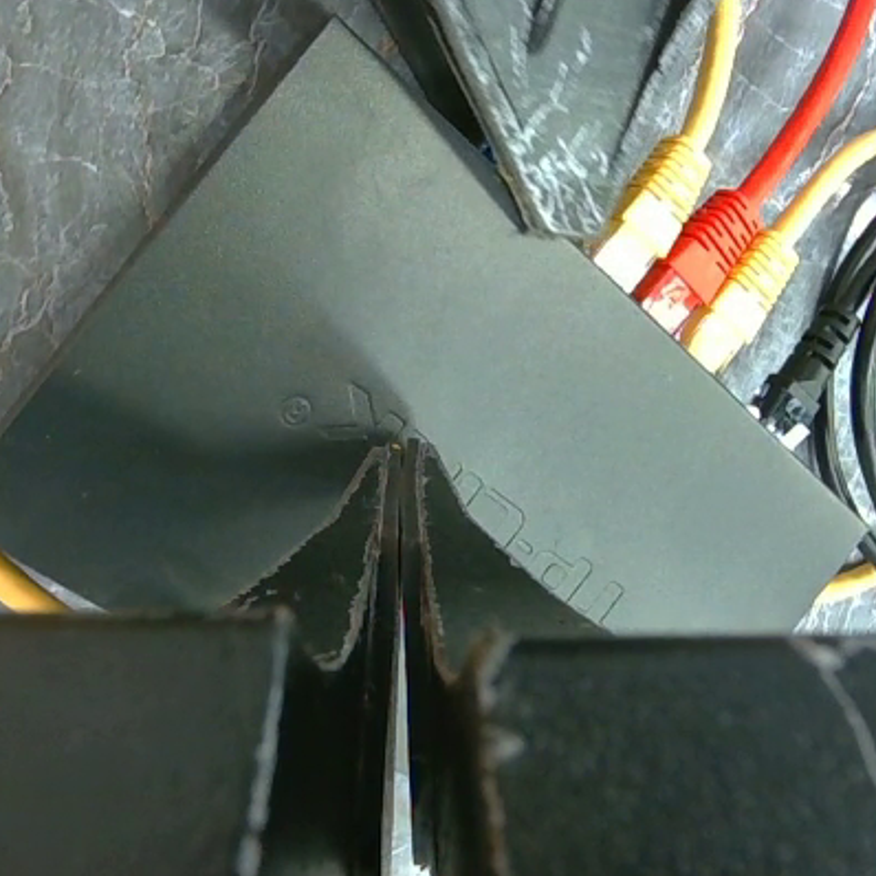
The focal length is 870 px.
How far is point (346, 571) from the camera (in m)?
0.091
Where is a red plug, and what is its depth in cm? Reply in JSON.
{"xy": [718, 232], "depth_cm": 17.4}
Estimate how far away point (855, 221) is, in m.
0.218
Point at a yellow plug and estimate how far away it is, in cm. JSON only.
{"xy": [729, 322], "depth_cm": 17.7}
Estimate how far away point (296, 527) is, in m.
0.150
